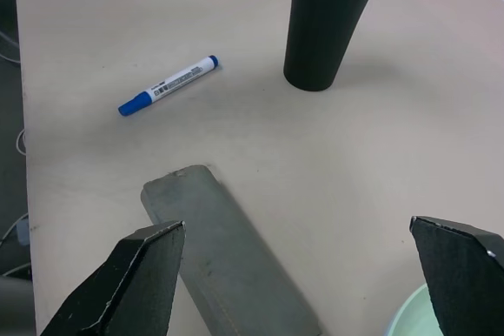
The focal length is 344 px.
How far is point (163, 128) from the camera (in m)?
0.33
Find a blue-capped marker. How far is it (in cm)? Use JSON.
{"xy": [167, 84], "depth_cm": 35.4}
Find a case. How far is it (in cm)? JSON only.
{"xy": [228, 281], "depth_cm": 22.2}
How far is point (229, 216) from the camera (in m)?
0.25
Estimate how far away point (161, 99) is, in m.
0.35
